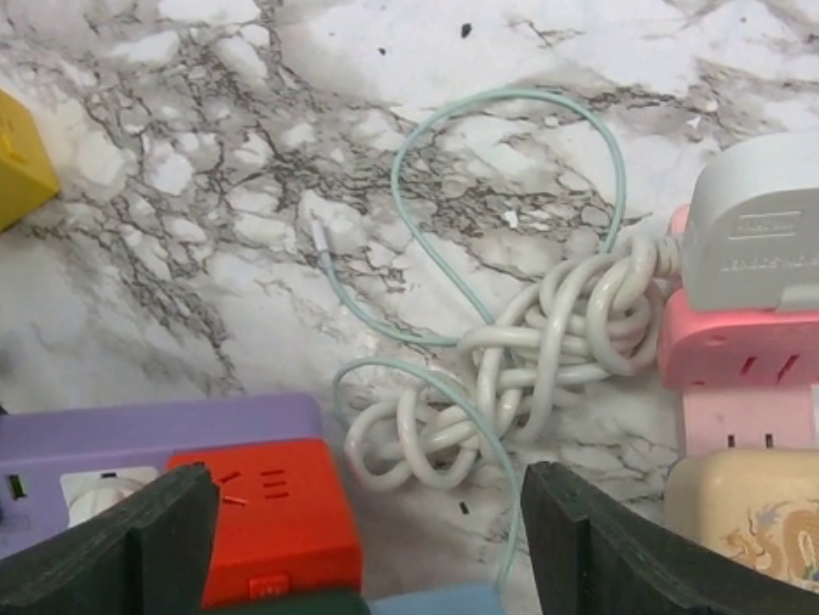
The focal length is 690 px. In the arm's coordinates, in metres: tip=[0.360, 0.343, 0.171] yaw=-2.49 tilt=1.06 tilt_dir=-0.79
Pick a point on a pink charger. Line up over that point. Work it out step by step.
Pink charger: pixel (748, 367)
Spot straight below the gripper: (463, 495)
Offset right in the image ≈ 0.103 m
Offset up in the image ≈ 0.038 m
Image right, in the arm's axes = (cos(yaw), sin(yaw)) = (cos(-2.49), sin(-2.49)) = (-0.795, -0.606)
Image up, in the arm's axes = (-sin(yaw), cos(yaw)) = (0.606, -0.795)
Move = offset right × image right + offset up × image up = 0.103 × (-0.795, -0.606) + 0.038 × (0.606, -0.795) = (-0.059, -0.093) m
Goal = tip + move = (0.360, 0.343) + (-0.059, -0.093) = (0.301, 0.250) m
Length of the move = √((-0.059)² + (-0.093)²) = 0.110 m
Already lined up (within 0.02 m)? 0.110 ≥ 0.02, so no
